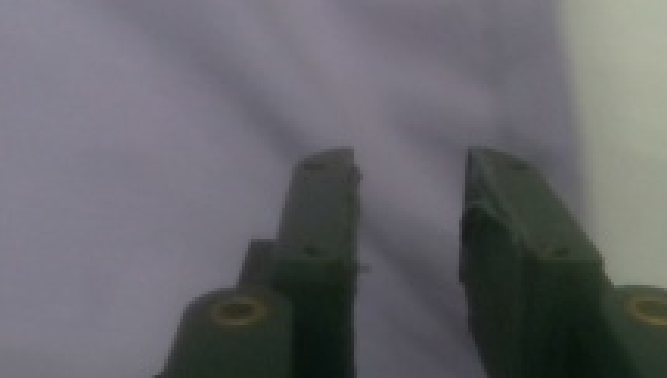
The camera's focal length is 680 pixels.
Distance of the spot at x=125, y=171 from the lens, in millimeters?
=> Around 149 millimeters.
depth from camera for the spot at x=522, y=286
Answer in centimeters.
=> It's about 7.6 centimeters away.
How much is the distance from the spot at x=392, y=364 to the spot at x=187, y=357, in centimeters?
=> They're about 7.1 centimeters apart.
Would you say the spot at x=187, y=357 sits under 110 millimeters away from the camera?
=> yep
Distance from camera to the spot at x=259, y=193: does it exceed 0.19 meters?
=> nope
